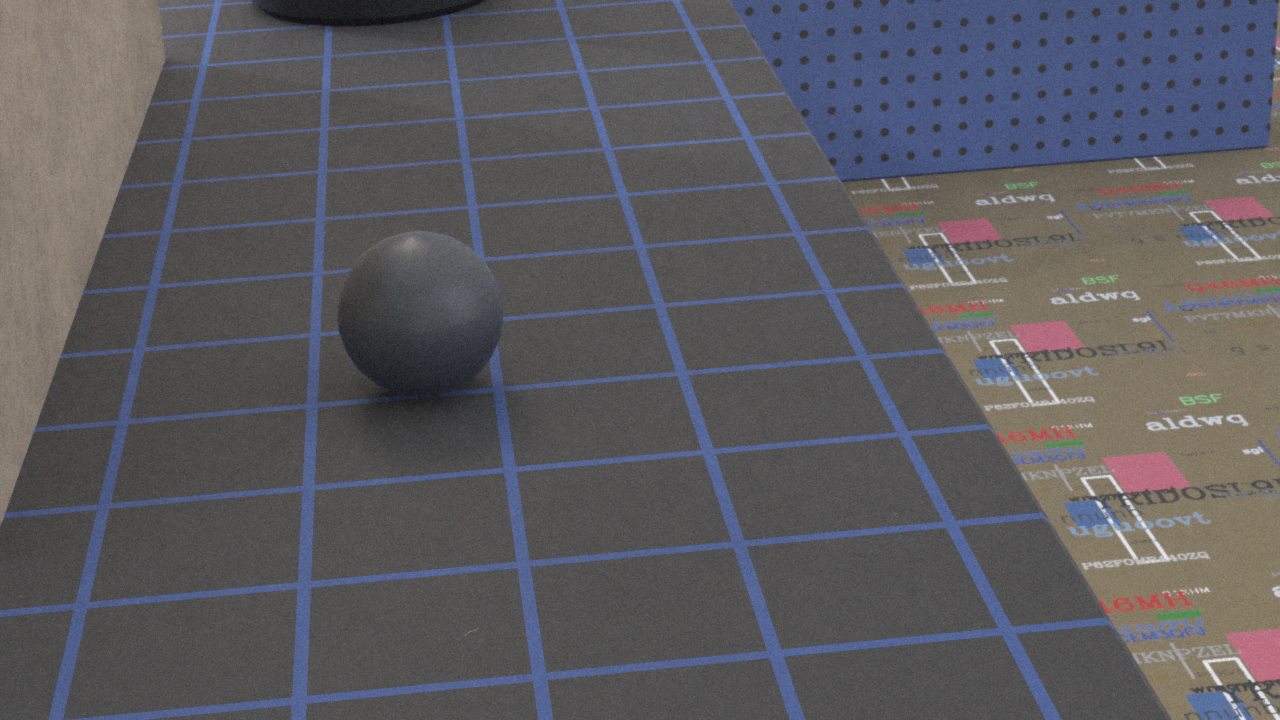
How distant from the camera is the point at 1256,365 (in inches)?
81.76

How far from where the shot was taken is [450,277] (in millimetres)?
531

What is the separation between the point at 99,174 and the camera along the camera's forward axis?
2.202ft

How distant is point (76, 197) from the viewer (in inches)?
24.74

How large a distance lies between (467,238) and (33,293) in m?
0.139

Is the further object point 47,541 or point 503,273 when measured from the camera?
point 503,273

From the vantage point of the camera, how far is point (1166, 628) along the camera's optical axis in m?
1.656

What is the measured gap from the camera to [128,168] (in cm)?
72.6

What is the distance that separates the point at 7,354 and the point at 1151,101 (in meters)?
2.221

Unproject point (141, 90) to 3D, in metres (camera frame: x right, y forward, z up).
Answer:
(-0.170, 0.775, 0.092)

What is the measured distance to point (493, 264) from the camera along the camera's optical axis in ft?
2.074

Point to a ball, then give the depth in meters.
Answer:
(420,314), 0.527 meters

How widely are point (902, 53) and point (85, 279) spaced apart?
198.5cm

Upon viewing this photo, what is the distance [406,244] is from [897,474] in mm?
128

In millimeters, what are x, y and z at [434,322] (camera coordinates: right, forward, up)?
(-48, 528, 9)

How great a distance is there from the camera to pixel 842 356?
22.15 inches

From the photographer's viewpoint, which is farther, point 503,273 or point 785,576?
point 503,273
